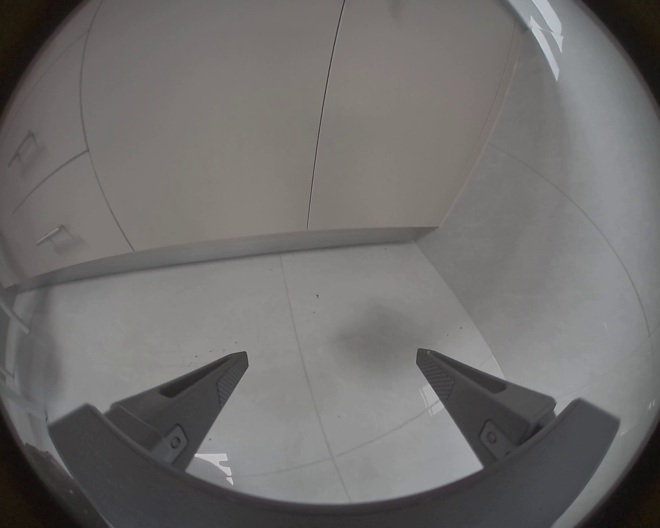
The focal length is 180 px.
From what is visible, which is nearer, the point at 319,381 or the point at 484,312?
the point at 319,381

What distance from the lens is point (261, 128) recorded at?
0.663ft

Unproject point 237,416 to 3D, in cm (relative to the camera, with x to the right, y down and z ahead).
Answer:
(-14.9, 24.5, 21.1)

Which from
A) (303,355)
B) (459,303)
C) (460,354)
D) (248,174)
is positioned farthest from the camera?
(459,303)

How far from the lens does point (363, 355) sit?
0.326 metres

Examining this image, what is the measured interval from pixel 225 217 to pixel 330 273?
0.899 ft

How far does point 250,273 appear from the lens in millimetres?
404

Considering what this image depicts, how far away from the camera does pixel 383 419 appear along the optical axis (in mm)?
248

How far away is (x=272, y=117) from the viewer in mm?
195

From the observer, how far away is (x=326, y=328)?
35.3cm

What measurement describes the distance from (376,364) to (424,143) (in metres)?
0.442

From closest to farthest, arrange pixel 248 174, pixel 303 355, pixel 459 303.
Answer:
pixel 248 174 < pixel 303 355 < pixel 459 303

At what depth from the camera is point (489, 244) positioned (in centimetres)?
35.5

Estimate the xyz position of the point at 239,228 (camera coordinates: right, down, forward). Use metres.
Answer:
(-0.172, -0.068, 0.314)

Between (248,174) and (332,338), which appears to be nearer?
(248,174)

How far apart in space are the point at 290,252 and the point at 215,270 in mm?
199

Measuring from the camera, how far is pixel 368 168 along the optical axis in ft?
0.983

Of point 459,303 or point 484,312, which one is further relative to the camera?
point 459,303

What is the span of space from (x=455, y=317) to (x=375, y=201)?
38.7cm

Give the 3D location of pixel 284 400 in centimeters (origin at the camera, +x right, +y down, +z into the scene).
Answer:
(-7.6, 22.7, 24.7)

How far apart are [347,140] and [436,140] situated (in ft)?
0.633

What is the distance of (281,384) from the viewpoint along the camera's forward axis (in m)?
0.265

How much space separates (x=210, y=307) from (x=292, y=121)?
372 mm
